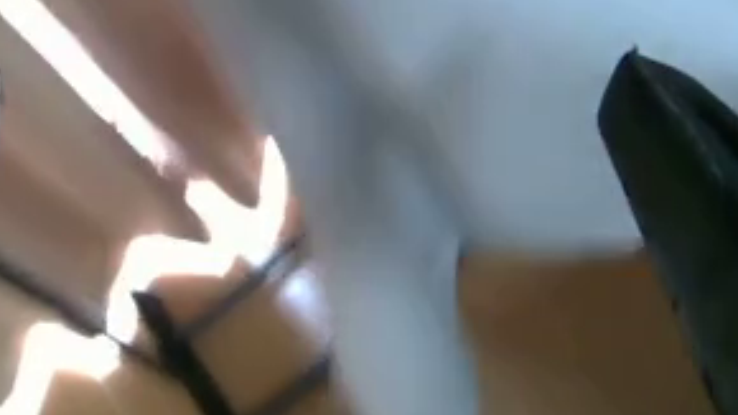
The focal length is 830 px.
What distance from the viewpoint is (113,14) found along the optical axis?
77.9 centimetres

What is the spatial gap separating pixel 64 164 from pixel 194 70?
190mm

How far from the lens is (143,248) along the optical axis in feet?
3.836

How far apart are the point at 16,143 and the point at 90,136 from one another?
0.083 m

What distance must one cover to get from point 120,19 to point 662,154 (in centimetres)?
72.8

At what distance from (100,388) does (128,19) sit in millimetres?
590

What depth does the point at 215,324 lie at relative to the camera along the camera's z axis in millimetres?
1164

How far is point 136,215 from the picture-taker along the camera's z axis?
3.554 feet

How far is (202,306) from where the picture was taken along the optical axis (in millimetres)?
1176

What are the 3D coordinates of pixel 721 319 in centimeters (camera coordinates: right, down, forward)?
(5.0, 1.6, 13.1)

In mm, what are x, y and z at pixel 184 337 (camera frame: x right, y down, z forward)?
(-262, 181, 1165)

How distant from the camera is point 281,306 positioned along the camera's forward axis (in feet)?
3.796

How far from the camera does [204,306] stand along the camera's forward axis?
46.31 inches

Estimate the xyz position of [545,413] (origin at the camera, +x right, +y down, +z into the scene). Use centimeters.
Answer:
(20.1, 23.9, 104.9)

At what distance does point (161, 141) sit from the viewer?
3.152 ft

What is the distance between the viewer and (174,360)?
3.735ft
